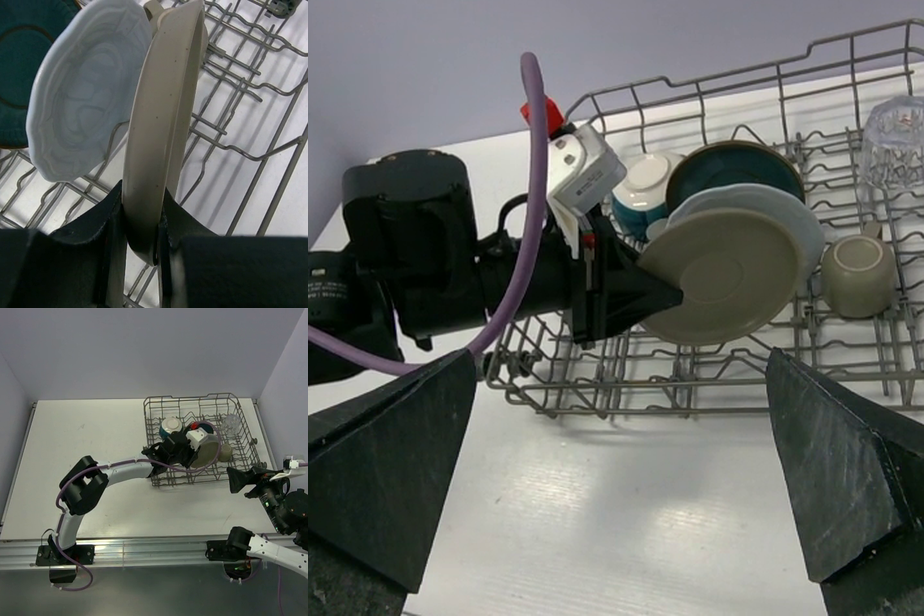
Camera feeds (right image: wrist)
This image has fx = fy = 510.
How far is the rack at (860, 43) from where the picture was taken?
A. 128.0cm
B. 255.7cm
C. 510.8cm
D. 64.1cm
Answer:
D.
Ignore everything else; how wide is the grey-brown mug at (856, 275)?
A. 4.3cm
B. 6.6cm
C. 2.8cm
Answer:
B.
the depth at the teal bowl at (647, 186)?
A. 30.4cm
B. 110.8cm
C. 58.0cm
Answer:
C.
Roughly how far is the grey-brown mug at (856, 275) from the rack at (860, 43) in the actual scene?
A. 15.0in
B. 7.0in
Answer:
A.
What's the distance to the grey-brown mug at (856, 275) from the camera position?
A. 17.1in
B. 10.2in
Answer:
A.
